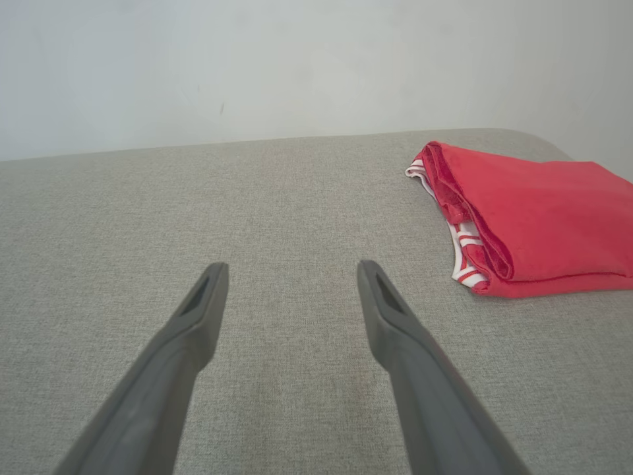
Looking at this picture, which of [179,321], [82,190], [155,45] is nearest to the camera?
[179,321]

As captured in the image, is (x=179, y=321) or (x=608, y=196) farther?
(x=608, y=196)

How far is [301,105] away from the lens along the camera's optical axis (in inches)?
23.03

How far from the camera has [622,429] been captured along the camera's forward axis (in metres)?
0.164

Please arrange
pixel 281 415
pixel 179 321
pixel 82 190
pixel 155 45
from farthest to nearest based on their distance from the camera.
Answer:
pixel 155 45 > pixel 82 190 > pixel 281 415 > pixel 179 321

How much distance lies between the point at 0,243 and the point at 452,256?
1.300ft

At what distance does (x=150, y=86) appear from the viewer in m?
0.553

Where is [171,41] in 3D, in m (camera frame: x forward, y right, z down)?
(0.517, -0.232, -0.311)

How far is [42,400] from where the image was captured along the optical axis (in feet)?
0.576

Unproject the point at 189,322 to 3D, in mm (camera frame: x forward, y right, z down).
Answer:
(80, -33, 22)

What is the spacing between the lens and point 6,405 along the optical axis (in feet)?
0.568

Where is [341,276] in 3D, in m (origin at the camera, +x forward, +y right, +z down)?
(0.238, 0.018, 0.029)

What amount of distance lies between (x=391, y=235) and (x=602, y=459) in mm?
186

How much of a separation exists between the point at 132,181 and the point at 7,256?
0.453ft

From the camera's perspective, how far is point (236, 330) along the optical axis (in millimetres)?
207

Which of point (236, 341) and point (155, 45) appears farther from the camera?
point (155, 45)

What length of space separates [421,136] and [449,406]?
431mm

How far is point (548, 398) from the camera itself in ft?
0.578

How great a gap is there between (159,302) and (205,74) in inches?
18.12

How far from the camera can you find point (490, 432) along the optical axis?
56 mm

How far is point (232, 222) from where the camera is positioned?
287 mm

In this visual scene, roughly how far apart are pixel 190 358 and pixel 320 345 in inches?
5.25

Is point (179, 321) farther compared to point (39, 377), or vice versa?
point (39, 377)
